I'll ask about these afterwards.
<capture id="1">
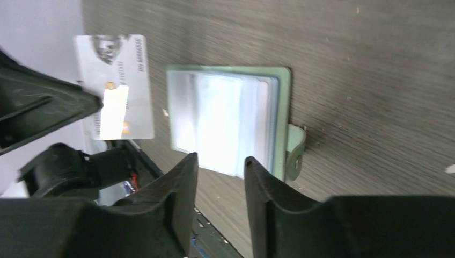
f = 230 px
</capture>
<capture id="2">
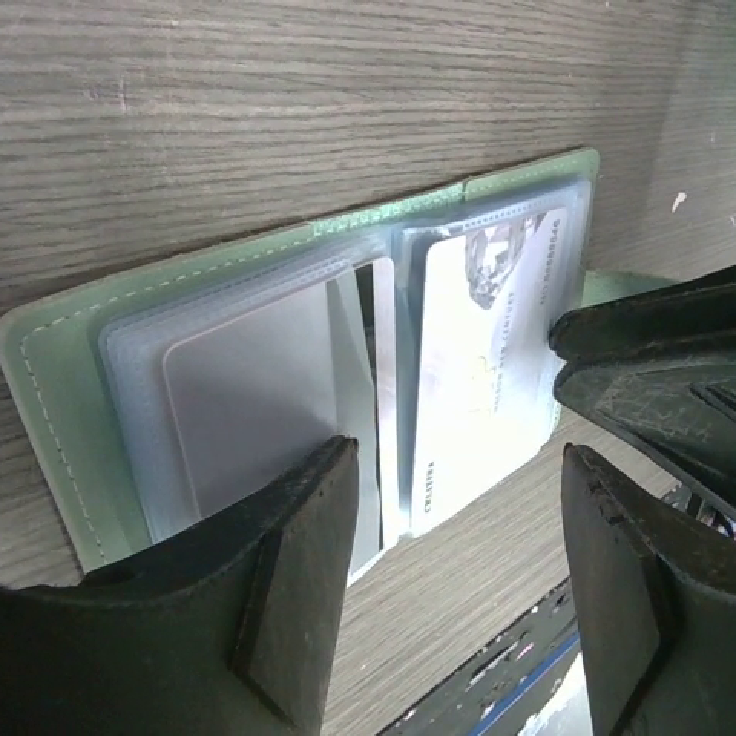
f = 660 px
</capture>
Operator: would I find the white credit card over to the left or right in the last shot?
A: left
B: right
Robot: B: right
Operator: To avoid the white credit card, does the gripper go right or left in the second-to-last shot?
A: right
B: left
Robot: A: right
